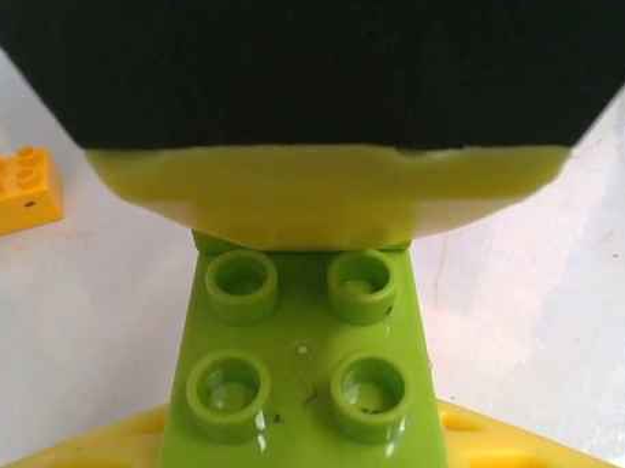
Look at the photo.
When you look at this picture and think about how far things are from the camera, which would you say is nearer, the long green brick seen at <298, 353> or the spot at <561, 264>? the long green brick seen at <298, 353>
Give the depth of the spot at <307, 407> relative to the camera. 0.061 metres
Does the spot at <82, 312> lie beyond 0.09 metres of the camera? yes
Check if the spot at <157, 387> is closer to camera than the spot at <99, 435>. no
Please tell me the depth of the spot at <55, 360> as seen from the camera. 0.188 metres
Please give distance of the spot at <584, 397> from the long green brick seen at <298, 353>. 0.145 metres
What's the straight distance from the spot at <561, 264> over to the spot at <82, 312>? 0.186 metres
